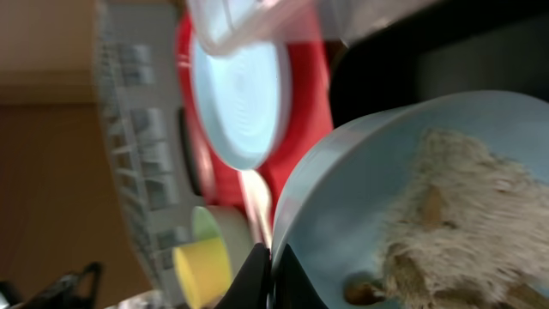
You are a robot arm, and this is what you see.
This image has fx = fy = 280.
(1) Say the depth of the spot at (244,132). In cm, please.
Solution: approximately 31.0cm
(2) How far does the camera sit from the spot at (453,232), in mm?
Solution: approximately 103mm
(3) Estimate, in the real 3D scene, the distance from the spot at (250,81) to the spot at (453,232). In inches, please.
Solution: approximately 8.8in
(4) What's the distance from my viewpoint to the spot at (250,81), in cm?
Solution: approximately 28.0cm
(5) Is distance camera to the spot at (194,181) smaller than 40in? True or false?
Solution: true
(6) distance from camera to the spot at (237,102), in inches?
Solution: approximately 12.4in
